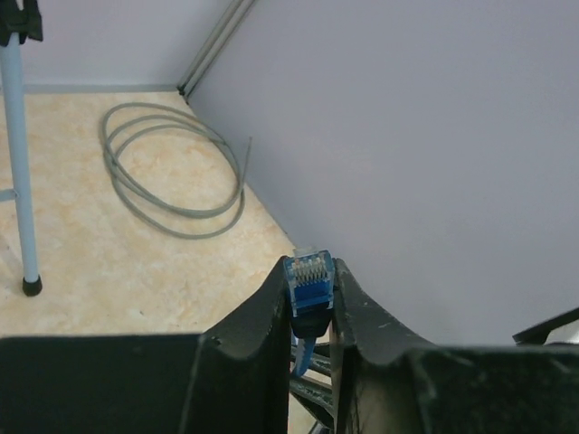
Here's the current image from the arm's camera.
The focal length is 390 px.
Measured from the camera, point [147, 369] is 33mm away.
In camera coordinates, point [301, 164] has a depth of 864mm.
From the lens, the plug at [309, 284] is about 113mm away.
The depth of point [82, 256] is 554mm.
